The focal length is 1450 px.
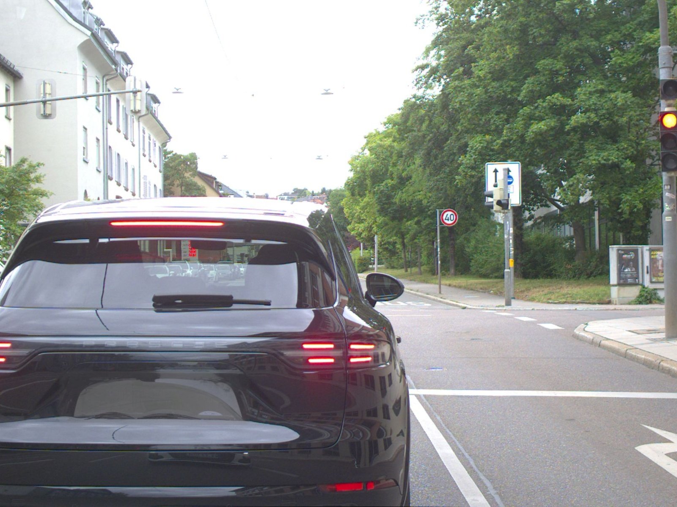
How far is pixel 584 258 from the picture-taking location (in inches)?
2134

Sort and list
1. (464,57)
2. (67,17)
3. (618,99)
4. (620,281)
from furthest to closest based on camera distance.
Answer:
1. (67,17)
2. (464,57)
3. (620,281)
4. (618,99)

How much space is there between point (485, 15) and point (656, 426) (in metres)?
36.5

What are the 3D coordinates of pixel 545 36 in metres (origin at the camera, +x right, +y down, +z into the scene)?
(6.05, -6.31, 42.41)

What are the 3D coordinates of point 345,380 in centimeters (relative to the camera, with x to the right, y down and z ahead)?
(3, 48, 543)

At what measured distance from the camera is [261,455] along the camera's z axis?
534 cm

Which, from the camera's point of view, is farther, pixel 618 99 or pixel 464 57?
pixel 464 57

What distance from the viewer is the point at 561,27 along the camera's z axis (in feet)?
138

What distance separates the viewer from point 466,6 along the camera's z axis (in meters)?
46.6

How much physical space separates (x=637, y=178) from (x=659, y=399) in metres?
28.2

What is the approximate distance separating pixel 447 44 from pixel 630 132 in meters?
12.0

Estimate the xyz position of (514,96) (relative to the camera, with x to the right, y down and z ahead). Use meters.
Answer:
(5.31, -4.71, 43.78)

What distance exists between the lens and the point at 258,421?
5317 mm

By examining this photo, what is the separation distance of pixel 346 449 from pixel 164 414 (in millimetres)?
680

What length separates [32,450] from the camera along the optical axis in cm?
535

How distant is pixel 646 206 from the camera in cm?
4048

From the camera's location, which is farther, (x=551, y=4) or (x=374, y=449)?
(x=551, y=4)

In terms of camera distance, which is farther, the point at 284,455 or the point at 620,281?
the point at 620,281

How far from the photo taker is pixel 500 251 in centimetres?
7139

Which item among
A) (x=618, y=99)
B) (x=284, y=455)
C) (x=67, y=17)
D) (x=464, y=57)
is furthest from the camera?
(x=67, y=17)

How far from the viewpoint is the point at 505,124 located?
43.6 metres

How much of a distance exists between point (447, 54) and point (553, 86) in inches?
844

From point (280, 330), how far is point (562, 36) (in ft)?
125
